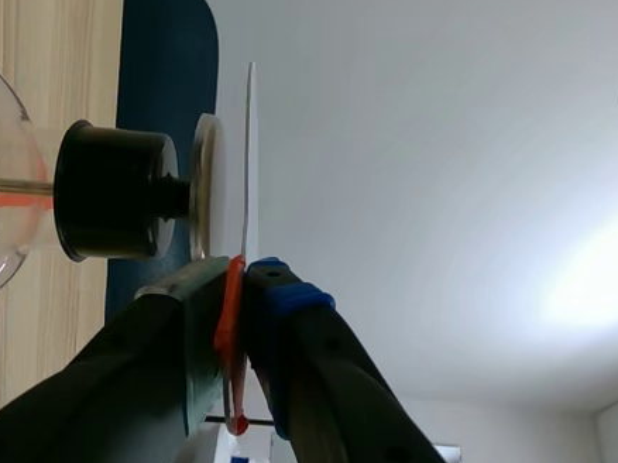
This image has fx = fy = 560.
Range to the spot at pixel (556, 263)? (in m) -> 1.61 metres.
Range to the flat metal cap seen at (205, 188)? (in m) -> 0.15 metres.
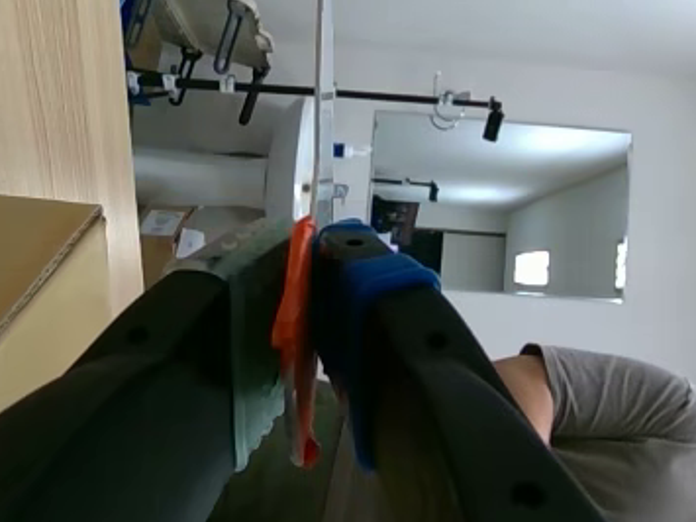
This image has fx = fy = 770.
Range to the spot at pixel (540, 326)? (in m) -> 2.51 metres.
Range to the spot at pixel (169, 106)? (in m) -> 2.49 metres.
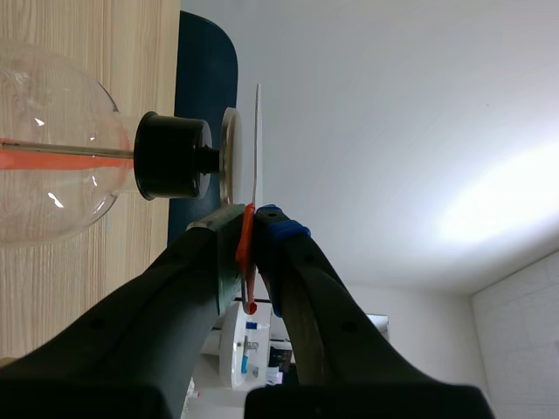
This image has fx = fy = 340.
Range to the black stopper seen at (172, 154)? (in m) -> 0.14 metres.
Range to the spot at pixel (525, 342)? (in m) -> 2.00 metres.
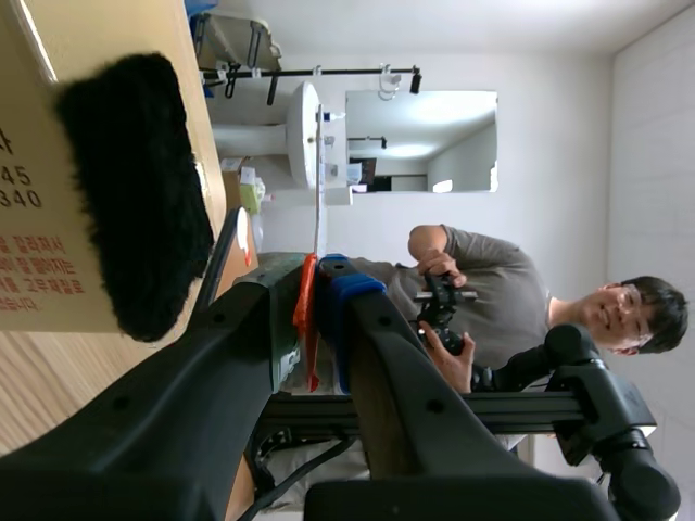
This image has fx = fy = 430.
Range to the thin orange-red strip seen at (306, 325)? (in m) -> 0.10 metres.
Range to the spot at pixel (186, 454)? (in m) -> 0.07 metres.
